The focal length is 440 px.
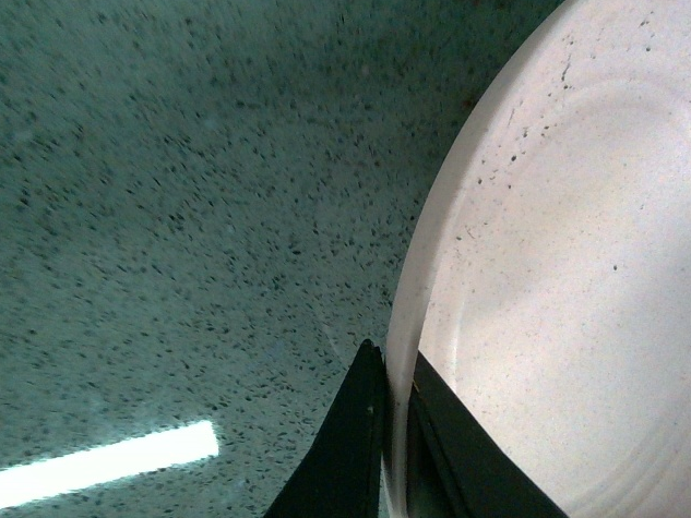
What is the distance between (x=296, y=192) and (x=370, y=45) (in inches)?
2.45

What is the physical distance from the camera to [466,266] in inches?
4.52

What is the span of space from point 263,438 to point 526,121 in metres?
0.15

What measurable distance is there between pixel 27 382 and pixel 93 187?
0.259 ft

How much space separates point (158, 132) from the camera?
0.16 metres

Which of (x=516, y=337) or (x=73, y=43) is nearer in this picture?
(x=516, y=337)

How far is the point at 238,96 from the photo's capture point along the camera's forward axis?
160mm

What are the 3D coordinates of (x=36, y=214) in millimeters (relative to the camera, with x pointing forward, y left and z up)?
(155, 111, 16)

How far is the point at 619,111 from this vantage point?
125 millimetres

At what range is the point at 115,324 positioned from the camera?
0.17 metres

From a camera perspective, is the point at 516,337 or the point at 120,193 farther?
the point at 120,193

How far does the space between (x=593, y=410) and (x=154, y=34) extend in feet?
0.66

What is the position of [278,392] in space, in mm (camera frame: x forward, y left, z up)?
(178, 27, -55)

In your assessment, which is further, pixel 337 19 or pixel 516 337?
pixel 337 19

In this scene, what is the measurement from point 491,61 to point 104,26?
0.470ft

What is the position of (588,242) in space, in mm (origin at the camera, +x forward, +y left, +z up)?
(134, -75, 5)

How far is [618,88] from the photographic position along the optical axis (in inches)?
4.77

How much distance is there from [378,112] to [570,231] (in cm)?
8.3

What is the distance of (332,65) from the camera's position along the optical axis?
164mm

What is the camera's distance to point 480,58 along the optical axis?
172 mm

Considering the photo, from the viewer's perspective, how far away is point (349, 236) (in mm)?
174

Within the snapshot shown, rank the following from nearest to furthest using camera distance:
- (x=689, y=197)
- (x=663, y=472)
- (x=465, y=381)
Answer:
(x=465, y=381) < (x=689, y=197) < (x=663, y=472)

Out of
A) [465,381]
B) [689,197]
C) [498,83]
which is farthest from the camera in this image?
[689,197]
